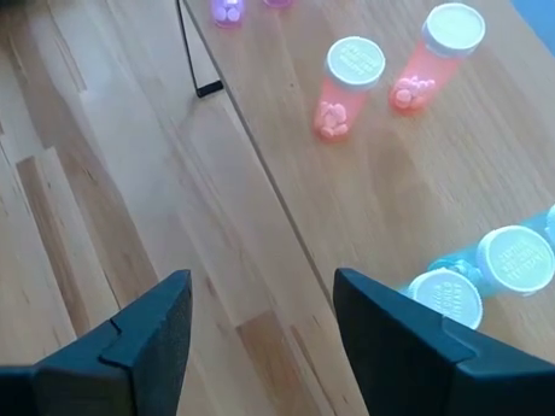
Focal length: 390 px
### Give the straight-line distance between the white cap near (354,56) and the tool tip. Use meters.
0.135 m

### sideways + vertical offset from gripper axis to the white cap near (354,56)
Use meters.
0.049 m right; 0.063 m up

